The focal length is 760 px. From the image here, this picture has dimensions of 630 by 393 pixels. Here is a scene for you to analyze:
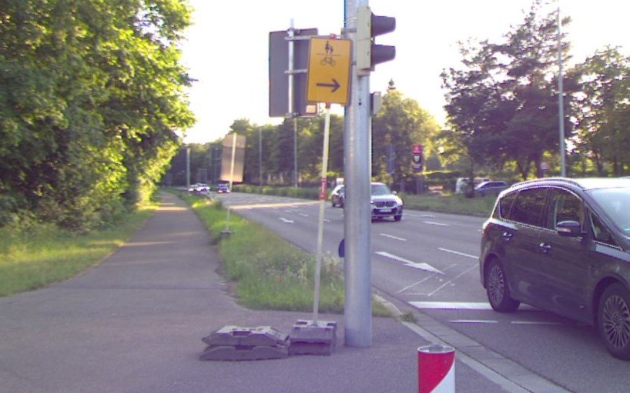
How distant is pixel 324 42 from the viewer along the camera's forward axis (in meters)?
7.43

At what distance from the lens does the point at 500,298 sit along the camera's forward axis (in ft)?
31.4

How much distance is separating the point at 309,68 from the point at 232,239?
12608mm

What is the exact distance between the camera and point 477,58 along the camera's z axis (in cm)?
5574

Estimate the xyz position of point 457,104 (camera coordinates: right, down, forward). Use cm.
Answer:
(1064, -659, 5584)

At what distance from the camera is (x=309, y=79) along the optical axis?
7.44 m

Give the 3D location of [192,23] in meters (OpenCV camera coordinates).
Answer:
(-4.48, -6.21, 28.83)

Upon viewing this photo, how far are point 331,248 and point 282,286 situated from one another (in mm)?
8635

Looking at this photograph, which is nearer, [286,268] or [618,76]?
[286,268]

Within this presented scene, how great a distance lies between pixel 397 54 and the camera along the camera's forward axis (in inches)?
287

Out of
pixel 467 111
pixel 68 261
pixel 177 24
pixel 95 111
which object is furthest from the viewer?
pixel 467 111

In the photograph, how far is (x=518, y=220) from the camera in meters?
9.04

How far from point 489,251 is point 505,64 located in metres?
49.7

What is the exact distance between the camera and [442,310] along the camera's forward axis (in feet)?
31.4

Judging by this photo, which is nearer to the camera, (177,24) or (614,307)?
(614,307)

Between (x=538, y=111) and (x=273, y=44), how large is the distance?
55617mm

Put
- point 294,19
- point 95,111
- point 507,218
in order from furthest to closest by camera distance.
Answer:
point 95,111
point 507,218
point 294,19

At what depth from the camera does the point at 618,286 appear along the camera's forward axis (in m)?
6.82

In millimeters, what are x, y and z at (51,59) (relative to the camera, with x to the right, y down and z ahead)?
(-7331, -3709, 22103)

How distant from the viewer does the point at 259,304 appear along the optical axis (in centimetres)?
1016

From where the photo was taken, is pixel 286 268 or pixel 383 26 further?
pixel 286 268

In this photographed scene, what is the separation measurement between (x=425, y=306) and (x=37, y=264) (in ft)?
24.7

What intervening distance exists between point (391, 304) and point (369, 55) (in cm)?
368
